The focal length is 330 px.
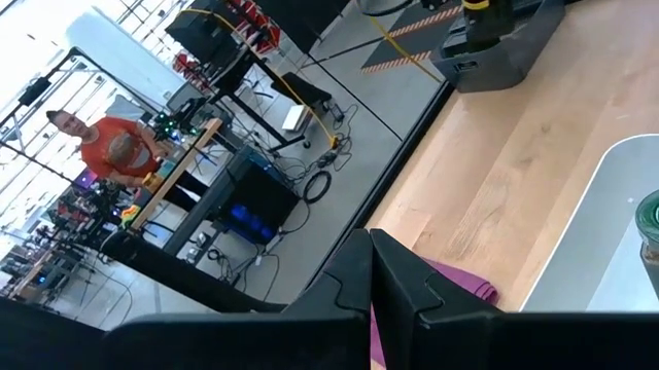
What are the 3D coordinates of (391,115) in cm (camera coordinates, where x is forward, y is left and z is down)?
(247.4, -43.9, -54.2)

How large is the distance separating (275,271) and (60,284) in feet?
8.473

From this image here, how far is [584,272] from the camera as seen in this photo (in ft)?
0.883

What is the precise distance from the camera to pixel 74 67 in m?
3.053

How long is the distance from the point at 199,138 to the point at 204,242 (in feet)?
3.165

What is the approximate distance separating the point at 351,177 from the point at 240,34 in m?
1.641

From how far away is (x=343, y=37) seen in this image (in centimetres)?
464.9

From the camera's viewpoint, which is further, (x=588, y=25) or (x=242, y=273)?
(x=242, y=273)

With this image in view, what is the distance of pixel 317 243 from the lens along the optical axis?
2131mm

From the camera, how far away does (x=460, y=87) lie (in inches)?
22.64

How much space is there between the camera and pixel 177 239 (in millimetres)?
2337

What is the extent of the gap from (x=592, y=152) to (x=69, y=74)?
3.920m

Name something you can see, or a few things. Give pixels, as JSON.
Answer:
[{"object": "person", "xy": [113, 144]}]

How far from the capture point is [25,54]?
10.071 feet

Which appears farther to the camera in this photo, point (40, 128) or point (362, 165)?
point (40, 128)

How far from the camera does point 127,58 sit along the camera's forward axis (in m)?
3.323

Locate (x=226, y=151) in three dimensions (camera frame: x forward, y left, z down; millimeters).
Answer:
(3040, 971, -338)

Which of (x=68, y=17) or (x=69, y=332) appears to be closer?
(x=69, y=332)
